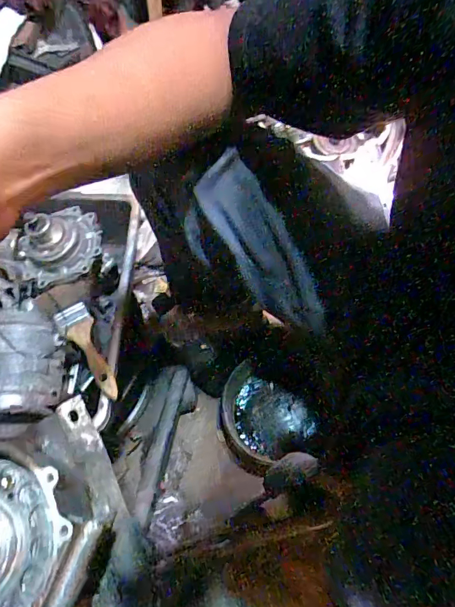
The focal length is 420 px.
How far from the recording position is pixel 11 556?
25.7 centimetres

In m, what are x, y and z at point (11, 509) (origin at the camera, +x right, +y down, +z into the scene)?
(-0.137, 0.130, 0.266)

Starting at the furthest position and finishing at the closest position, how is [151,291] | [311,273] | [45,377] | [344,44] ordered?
[151,291] > [45,377] > [311,273] > [344,44]

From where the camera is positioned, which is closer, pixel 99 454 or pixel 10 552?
pixel 10 552

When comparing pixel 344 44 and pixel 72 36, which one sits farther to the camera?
pixel 72 36

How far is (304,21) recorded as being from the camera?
0.310 metres

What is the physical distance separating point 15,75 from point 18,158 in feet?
3.035

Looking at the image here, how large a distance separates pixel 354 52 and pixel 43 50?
86.0 centimetres

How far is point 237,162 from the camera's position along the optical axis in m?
0.397

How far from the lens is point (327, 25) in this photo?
0.318 m

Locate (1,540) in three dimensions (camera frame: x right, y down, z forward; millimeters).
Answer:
(-141, 147, 261)

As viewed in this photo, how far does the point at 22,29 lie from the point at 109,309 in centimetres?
65.8

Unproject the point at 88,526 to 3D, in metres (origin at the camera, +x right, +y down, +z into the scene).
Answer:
(-0.086, 0.139, 0.261)

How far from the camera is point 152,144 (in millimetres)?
295

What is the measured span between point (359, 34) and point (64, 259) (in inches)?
18.29

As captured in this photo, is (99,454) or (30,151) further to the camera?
(99,454)

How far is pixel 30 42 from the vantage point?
910 millimetres

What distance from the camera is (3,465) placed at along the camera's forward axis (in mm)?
276

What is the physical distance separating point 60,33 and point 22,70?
0.388ft

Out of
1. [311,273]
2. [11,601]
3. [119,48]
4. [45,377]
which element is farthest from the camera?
[45,377]

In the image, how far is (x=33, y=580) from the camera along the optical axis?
9.78 inches

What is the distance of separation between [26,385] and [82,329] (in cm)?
9.8

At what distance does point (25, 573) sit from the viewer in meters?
0.251
